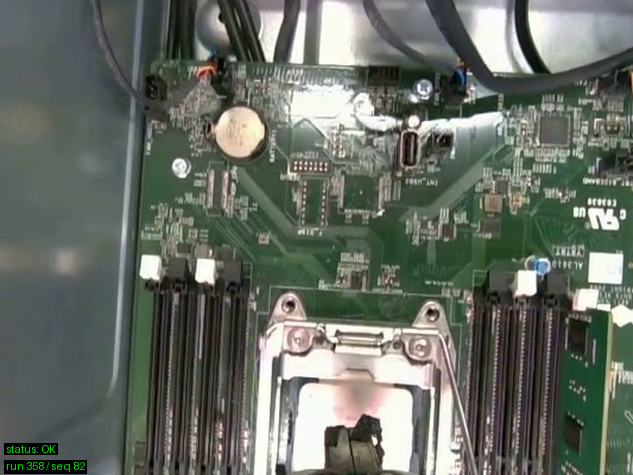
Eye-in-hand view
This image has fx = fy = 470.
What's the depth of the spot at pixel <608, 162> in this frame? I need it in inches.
About 7.3 in.
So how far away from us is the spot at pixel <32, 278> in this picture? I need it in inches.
5.2 in or so.
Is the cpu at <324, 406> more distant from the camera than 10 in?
No
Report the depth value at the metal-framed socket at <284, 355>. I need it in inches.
It's roughly 7.1 in from the lens.
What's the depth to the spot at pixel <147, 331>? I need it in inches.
Estimated at 7.4 in.
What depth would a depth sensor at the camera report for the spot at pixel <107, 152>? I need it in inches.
6.7 in or so.
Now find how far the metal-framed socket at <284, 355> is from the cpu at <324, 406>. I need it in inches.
Around 1.0 in, point to point.
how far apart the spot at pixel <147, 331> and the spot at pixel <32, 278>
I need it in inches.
Best guess: 2.5 in.
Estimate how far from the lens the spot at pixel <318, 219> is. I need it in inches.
It's 7.4 in away.
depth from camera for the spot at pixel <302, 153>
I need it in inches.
Its depth is about 7.5 in.
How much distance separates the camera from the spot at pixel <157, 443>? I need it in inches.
Looks like 7.3 in.
